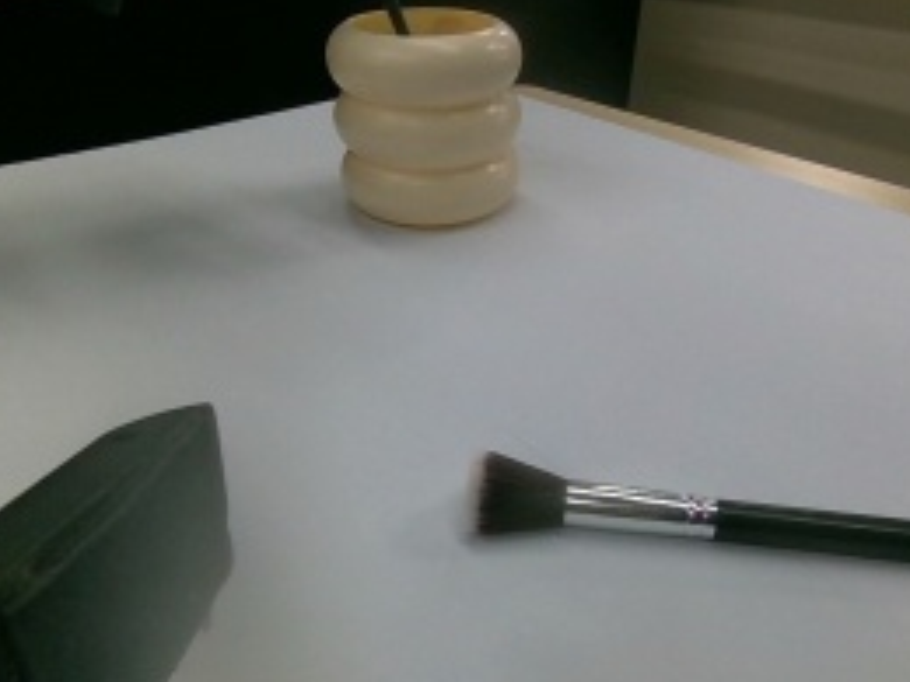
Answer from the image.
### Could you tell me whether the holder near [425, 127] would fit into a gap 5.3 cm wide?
Nope

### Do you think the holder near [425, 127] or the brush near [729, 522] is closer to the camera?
The brush

